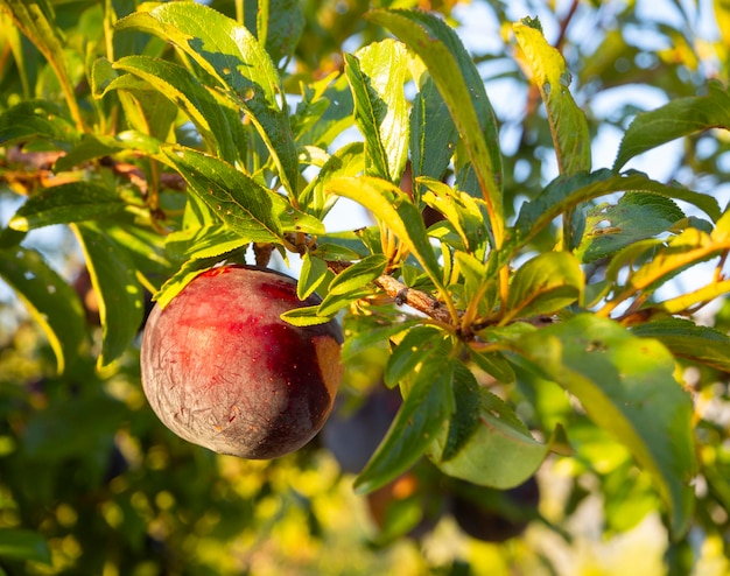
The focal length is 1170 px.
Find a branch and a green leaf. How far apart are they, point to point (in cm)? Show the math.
Branch: pixel (413, 299), depth ≈ 32.8 cm
Green leaf: pixel (456, 96), depth ≈ 29.2 cm
Offset in the image plane ≈ 5.2 cm
Depth offset = 32.8 - 29.2 = 3.6 cm
Total distance = √(offset in the image plane² + depth offset²) = √(5.2² + 3.6²) = 6.3 cm
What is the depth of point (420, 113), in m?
0.348
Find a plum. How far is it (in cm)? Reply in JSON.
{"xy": [240, 365], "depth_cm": 33.5}
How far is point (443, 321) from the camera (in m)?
0.319
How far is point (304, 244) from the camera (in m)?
0.346
